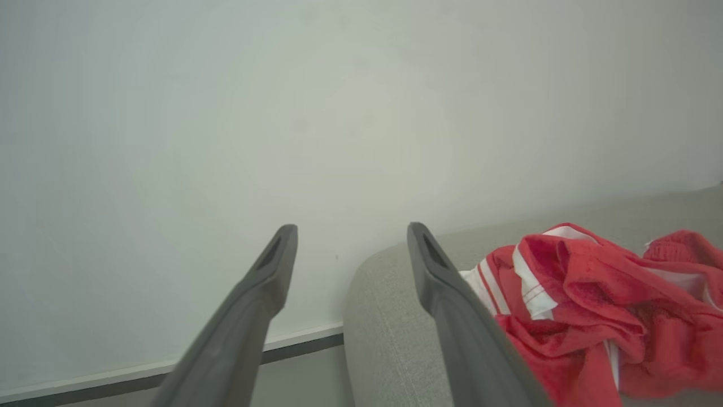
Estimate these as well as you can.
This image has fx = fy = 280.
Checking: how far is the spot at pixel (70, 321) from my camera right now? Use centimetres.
47.4 cm
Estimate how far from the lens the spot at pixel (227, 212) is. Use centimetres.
46.1 cm
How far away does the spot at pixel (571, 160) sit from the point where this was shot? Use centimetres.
57.1 cm
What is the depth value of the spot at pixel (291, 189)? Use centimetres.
47.0 cm
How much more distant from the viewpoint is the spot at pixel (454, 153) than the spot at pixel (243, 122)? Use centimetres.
9.8 cm
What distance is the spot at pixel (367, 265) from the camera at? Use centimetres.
42.6 cm
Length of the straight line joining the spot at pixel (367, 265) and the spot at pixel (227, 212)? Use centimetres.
24.9 cm
